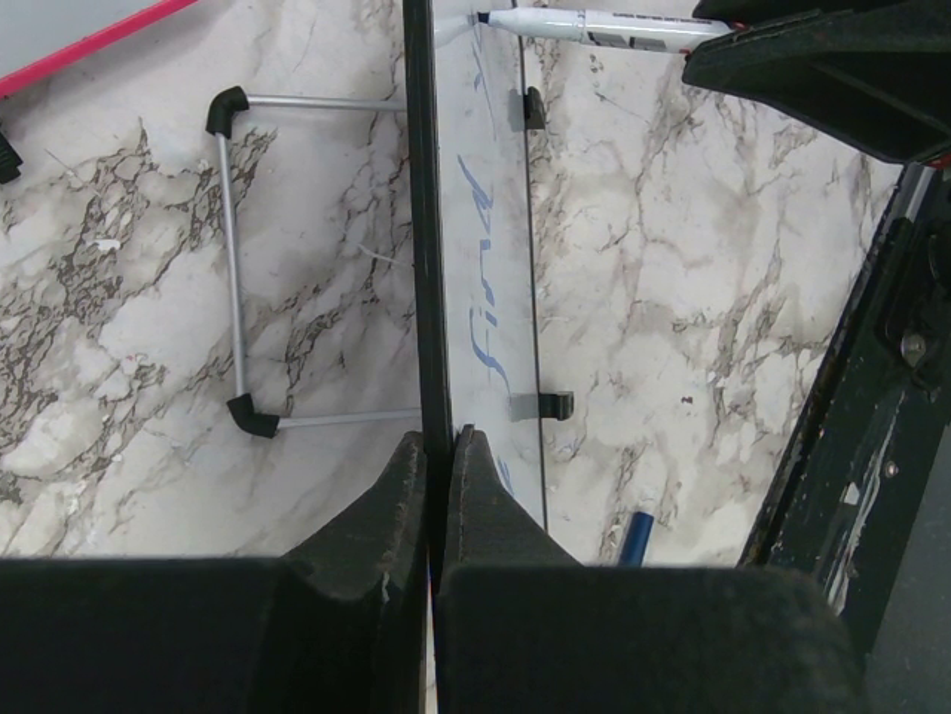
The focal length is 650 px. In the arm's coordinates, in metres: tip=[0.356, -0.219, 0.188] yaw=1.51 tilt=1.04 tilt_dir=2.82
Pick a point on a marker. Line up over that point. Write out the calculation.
Marker: pixel (626, 30)
Going straight down, the gripper lands at: (315, 442)
Error right in the picture: about 0.060 m
Error up in the picture: about 0.123 m
Picture right, in the arm's axes = (cos(yaw), sin(yaw)) = (cos(1.51), sin(1.51)) = (0.061, 0.998)
Picture up, in the arm's axes = (-sin(yaw), cos(yaw)) = (-0.998, 0.061)
Move = error right * picture right + error up * picture up = 0.060 * (0.061, 0.998) + 0.123 * (-0.998, 0.061) = (-0.119, 0.067) m
Target = tip + move = (0.356, -0.219) + (-0.119, 0.067) = (0.237, -0.152) m
Distance to move = sqrt((-0.119)^2 + 0.067^2) = 0.137 m
Lined up before moving (within 0.02 m)? 0.137 >= 0.02, so no
